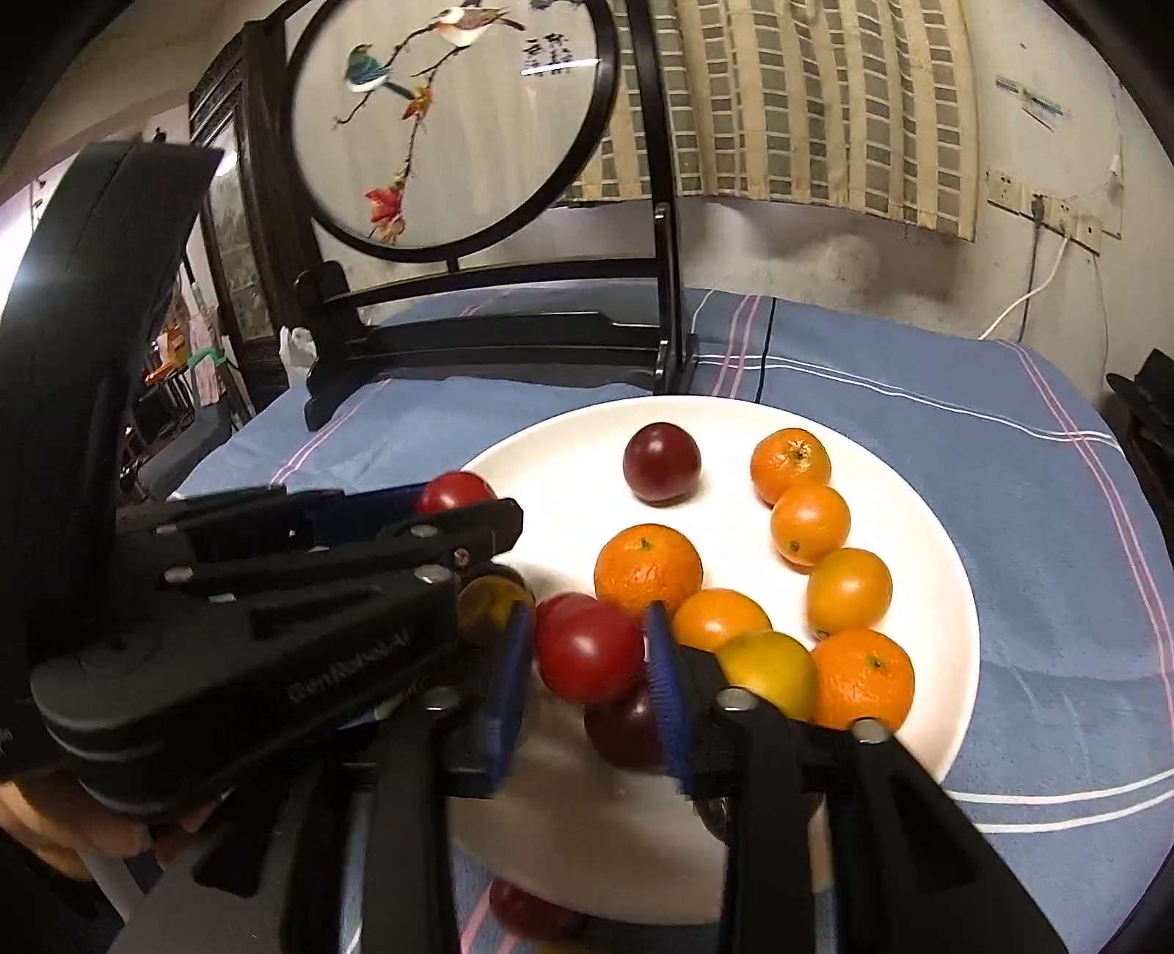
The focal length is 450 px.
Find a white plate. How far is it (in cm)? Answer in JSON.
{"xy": [734, 456], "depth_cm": 24.7}
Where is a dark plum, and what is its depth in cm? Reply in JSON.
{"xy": [660, 461], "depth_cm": 21.9}
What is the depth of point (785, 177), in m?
0.60
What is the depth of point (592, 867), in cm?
10.2
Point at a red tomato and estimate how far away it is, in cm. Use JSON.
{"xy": [456, 492], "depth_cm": 14.5}
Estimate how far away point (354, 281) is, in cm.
122.3
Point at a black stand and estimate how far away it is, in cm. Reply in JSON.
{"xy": [478, 344], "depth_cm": 35.3}
